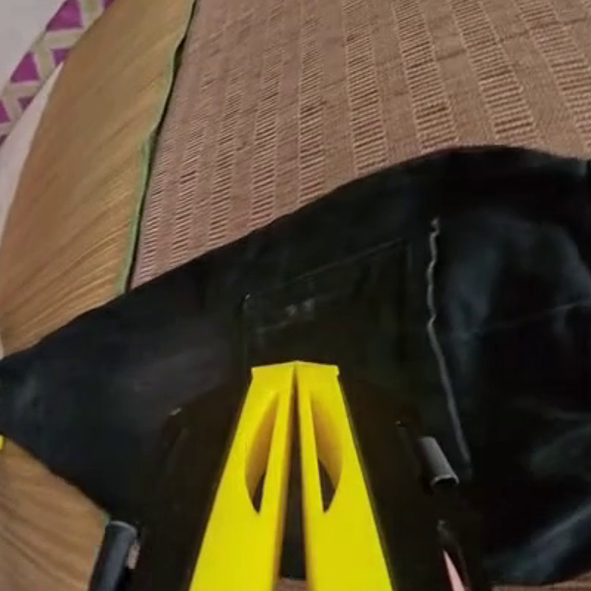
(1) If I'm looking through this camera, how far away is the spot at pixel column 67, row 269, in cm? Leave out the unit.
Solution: 68.4
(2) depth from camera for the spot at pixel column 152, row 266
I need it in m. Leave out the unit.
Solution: 0.512
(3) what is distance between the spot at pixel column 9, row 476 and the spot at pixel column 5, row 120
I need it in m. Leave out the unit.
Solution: 2.012
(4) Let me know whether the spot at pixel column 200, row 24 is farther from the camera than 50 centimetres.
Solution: Yep
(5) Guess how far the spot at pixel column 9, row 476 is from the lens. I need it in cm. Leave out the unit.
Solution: 64.8
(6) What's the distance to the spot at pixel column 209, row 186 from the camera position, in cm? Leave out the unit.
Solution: 49.6
